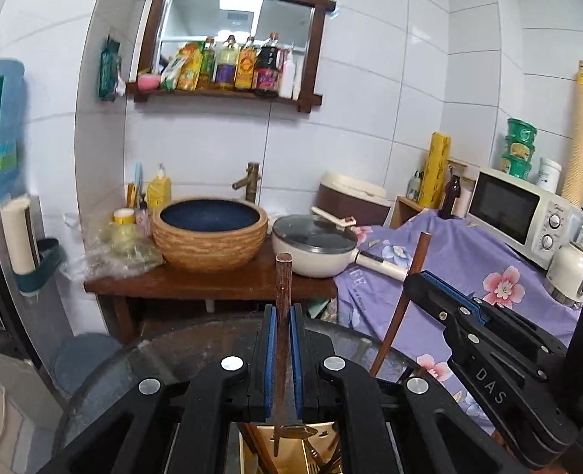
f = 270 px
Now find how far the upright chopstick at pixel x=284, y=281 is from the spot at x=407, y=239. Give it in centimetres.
The upright chopstick at pixel x=284, y=281 lies at a distance from the spot at x=407, y=239 of about 104.3 cm.
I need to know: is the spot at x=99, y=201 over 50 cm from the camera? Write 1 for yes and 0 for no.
1
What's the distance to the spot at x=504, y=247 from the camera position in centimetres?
The spot at x=504, y=247 sits 73.2 cm from the camera.
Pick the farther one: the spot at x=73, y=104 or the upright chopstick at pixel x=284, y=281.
In this photo, of the spot at x=73, y=104 and the upright chopstick at pixel x=284, y=281, the more distant one is the spot at x=73, y=104.
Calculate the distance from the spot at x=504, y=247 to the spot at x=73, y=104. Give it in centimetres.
From the spot at x=504, y=247 to the spot at x=73, y=104 it is 141.3 cm.
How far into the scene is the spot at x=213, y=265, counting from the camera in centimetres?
Along the camera's viewing axis, the spot at x=213, y=265 is 73.7 cm out.
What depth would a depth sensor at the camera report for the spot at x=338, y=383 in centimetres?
The photo places the spot at x=338, y=383 at a depth of 6.9 cm.
